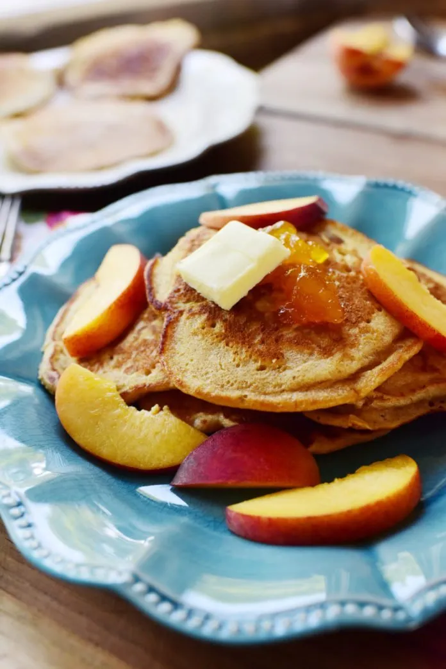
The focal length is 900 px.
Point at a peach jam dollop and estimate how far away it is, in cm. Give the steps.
Pixel: (302, 282)
Edge pixels: (282, 220), (313, 322)
Size in pixels = √((313 − 282)² + (322 − 220)²) = 107 px
Actual size ≈ 3.6 cm
Distance from the camera = focal length × actual size ÷ size in pixels = 900 × 3.6 ÷ 107 = 30.3 cm
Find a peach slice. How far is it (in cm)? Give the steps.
Pixel: (333, 508)
Edge pixels: (231, 530), (420, 486)
Size in pixels = √((420 − 231)² + (530 − 486)²) = 194 px
Actual size ≈ 5.8 cm
Distance from the camera = focal length × actual size ÷ size in pixels = 900 × 5.8 ÷ 194 = 26.9 cm
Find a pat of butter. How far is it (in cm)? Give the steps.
Pixel: (231, 263)
Edge pixels: (186, 282), (279, 242)
Size in pixels = √((279 − 186)² + (282 − 242)²) = 101 px
Actual size ≈ 3.5 cm
Distance from the camera = focal length × actual size ÷ size in pixels = 900 × 3.5 ÷ 101 = 31.2 cm
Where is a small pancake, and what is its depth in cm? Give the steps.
Pixel: (276, 346)
Edge pixels: (162, 340), (416, 338)
Size in pixels = √((416 − 162)² + (340 − 338)²) = 254 px
Actual size ≈ 8.6 cm
Distance from the camera = focal length × actual size ÷ size in pixels = 900 × 8.6 ÷ 254 = 30.5 cm
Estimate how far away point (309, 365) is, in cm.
29.6
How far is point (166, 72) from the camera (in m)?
0.595
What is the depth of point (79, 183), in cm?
46.3
